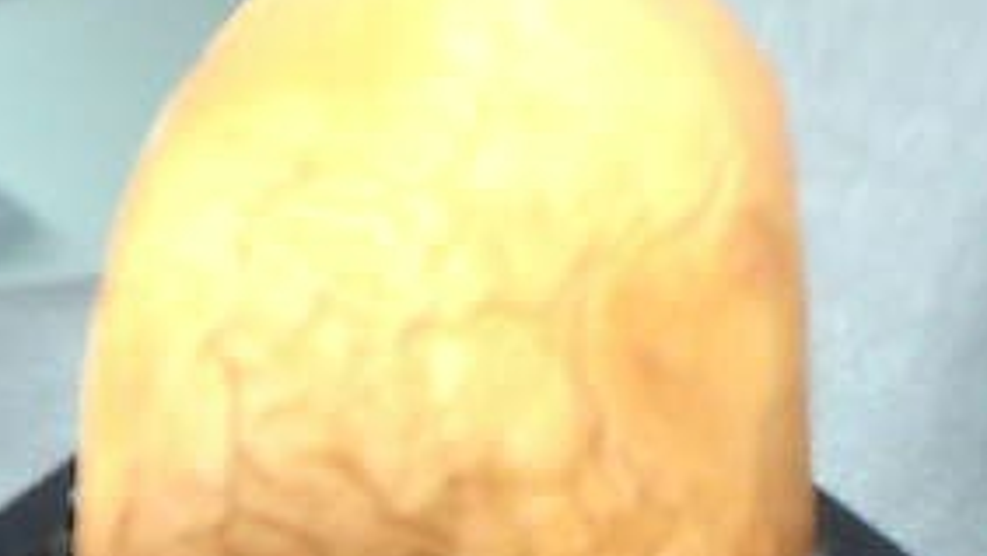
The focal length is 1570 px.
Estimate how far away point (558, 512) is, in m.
0.087
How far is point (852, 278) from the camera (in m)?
0.349
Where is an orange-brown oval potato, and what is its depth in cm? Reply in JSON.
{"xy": [446, 431], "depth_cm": 8.7}
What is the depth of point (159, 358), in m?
0.092
